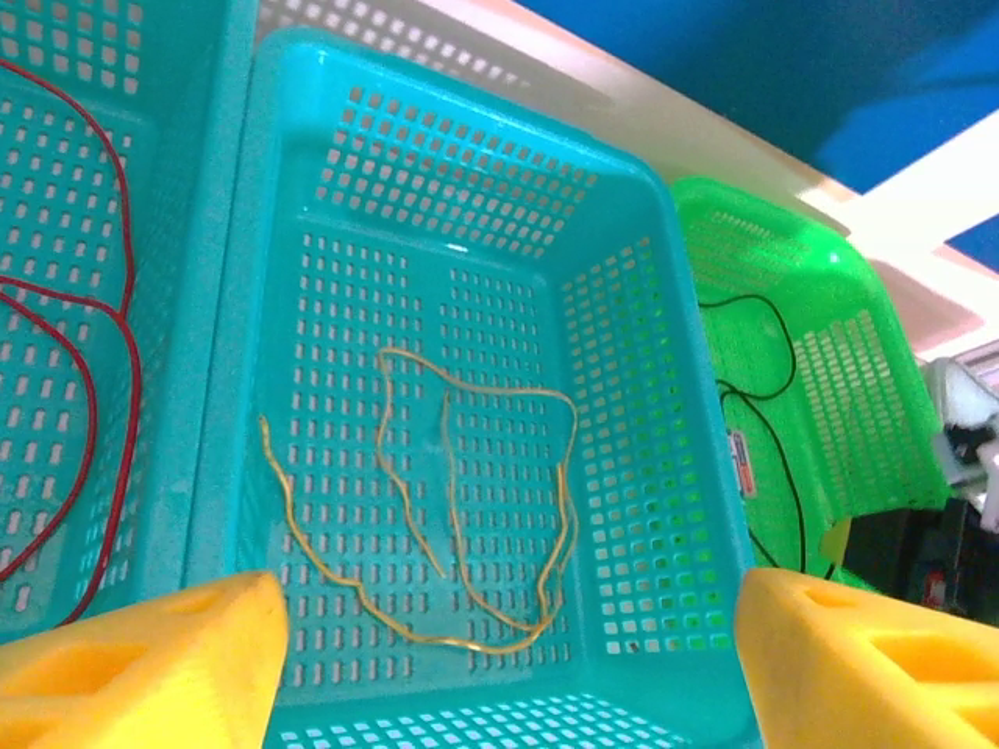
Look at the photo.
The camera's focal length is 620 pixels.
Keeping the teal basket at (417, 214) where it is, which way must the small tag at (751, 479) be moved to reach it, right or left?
left
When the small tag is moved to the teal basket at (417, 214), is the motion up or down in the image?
up
